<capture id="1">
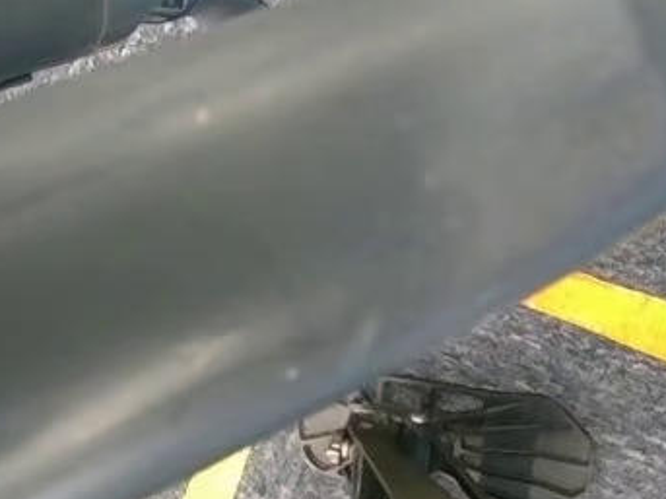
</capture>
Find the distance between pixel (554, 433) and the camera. 71.2 cm
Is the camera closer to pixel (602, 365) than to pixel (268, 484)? Yes
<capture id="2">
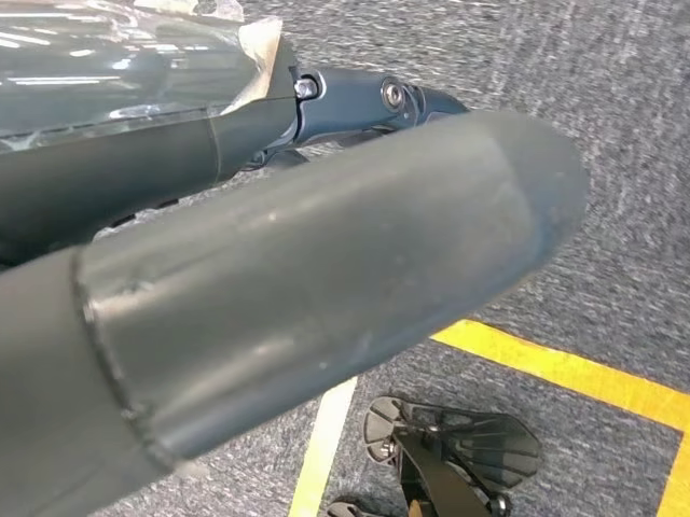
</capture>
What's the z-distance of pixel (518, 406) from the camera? 64.0 cm
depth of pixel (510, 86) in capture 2 63.7 cm
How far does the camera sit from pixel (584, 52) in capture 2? 60.7 cm
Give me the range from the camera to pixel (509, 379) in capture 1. 71.0 cm
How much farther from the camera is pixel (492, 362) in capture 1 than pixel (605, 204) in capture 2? 10.7 cm
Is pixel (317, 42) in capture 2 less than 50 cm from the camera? No
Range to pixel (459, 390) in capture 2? 66.3 cm
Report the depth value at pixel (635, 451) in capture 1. 69.9 cm
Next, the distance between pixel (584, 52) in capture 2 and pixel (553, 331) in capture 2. 38.2 cm
